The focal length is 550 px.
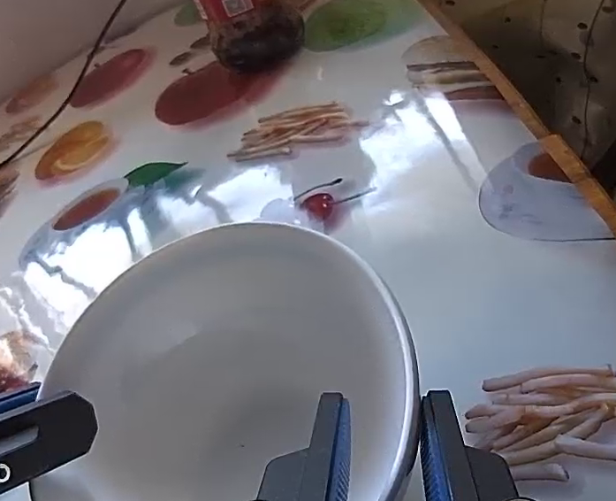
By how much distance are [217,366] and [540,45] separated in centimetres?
36.3

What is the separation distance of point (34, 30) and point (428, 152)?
1.617ft

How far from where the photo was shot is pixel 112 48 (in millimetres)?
509

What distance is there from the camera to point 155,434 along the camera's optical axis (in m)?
0.158

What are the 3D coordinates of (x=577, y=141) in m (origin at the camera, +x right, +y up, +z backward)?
(0.209, 0.088, -0.383)

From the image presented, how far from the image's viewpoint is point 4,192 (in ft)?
1.272

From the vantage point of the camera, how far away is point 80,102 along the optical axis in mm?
441

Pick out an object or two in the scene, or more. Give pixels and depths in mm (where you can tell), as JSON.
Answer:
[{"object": "white bowl", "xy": [220, 339], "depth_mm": 163}, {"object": "food-print table", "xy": [467, 215], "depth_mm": 208}, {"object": "black cable", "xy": [96, 56]}]

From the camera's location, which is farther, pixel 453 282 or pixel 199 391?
pixel 453 282

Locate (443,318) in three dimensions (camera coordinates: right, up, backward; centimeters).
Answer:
(4.7, -2.3, -18.3)

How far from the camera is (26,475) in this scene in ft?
0.375

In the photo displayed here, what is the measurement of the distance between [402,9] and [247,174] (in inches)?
6.85

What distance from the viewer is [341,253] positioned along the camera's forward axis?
13.7 centimetres

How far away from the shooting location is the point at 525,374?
0.520ft

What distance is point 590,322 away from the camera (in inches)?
6.31

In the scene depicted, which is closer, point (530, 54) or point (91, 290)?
point (91, 290)

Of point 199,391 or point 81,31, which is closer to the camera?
point 199,391
